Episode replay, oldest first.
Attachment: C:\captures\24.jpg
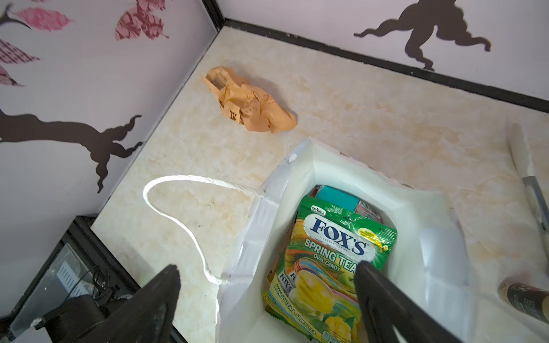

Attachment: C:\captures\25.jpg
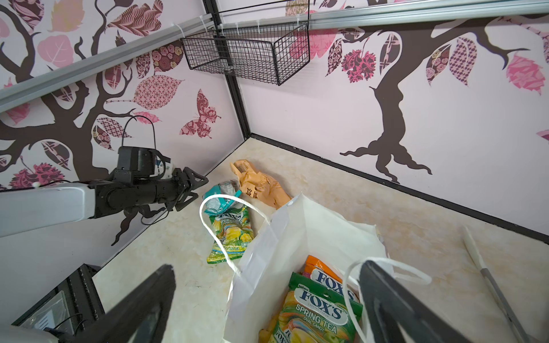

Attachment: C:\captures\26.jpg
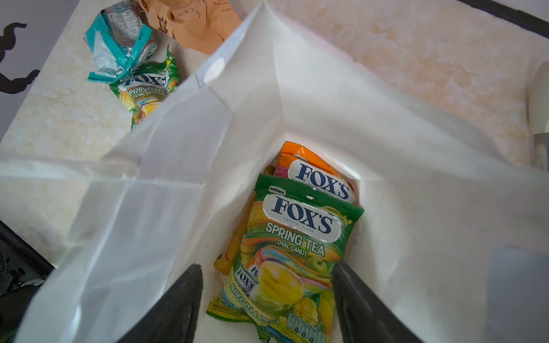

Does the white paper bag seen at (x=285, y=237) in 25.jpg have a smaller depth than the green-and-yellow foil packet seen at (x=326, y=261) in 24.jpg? No.
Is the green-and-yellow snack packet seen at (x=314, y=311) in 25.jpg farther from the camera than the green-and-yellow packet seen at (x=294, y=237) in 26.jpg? Yes.
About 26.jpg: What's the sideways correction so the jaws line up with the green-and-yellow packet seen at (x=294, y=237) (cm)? right by 3.5
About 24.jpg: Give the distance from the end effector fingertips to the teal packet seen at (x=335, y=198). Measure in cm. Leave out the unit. 25.7
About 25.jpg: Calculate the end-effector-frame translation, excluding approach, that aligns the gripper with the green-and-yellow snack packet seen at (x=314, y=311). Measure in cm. right by 9.0 and down by 29.4
